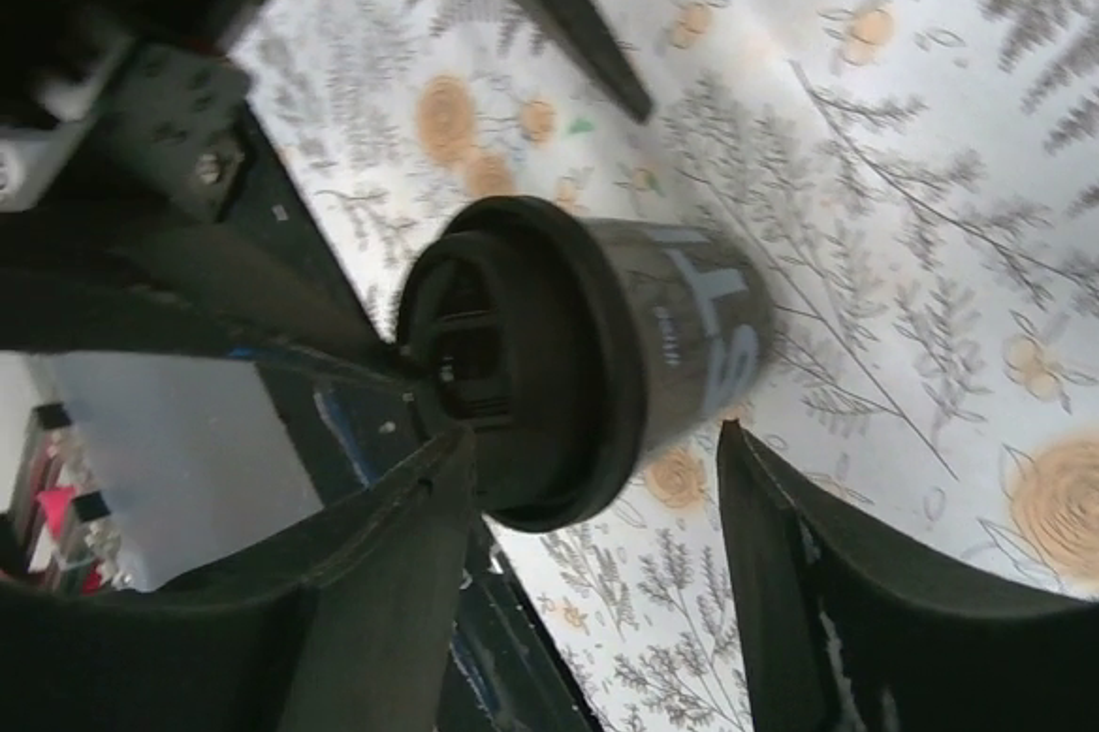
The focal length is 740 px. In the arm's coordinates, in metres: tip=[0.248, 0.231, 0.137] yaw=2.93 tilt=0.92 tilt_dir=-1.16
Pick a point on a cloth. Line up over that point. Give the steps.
Cloth: at (930, 96)
Spot straight below the gripper: (828, 356)
Error right in the image ~ 0.028 m
Error up in the image ~ 0.080 m
Image right, in the arm's axes = (cos(yaw), sin(yaw)) = (cos(2.93), sin(2.93)) = (-0.978, 0.210)
Image up, in the arm's axes = (-sin(yaw), cos(yaw)) = (-0.210, -0.978)
Move = error right * image right + error up * image up = 0.028 * (-0.978, 0.210) + 0.080 * (-0.210, -0.978) = (-0.044, -0.072) m
Target = tip + move = (0.248, 0.231) + (-0.044, -0.072) = (0.204, 0.159) m
Distance to move = sqrt((-0.044)**2 + (-0.072)**2) = 0.084 m
Already lined up (within 0.02 m)? 0.084 >= 0.02, so no
